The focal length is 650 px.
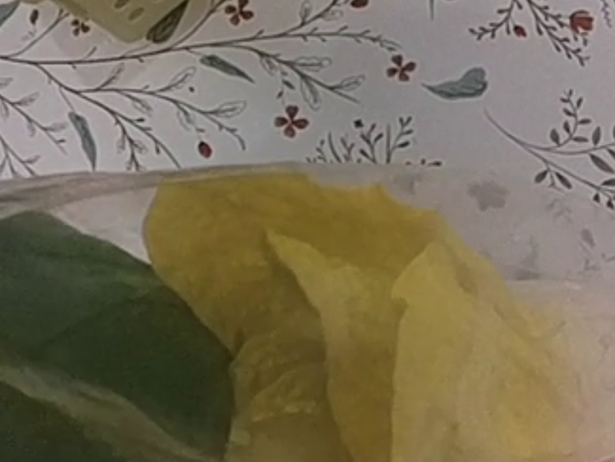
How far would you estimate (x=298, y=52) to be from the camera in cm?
29.1

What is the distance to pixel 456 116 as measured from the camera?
0.275m

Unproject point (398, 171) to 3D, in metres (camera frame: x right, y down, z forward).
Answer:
(0.039, -0.026, 0.278)

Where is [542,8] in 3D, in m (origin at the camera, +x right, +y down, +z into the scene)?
(0.106, -0.104, 0.273)

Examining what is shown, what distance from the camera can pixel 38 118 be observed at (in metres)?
0.313

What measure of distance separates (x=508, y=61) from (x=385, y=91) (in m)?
0.057

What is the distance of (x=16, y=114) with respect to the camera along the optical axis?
31.6cm

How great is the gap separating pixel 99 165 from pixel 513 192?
0.194 metres

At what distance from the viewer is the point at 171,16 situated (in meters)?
0.304

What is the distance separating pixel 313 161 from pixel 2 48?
0.621 feet

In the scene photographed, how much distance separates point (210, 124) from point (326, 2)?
78 mm

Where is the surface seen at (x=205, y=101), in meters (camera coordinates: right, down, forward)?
(-0.048, -0.060, 0.296)

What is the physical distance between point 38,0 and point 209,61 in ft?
0.308

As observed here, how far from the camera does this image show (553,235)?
0.263m

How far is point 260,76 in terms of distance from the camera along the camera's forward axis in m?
0.293

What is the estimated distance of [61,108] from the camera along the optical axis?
311 millimetres

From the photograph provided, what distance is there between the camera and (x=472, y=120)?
27.4 centimetres

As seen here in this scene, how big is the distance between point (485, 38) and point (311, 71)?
81 mm
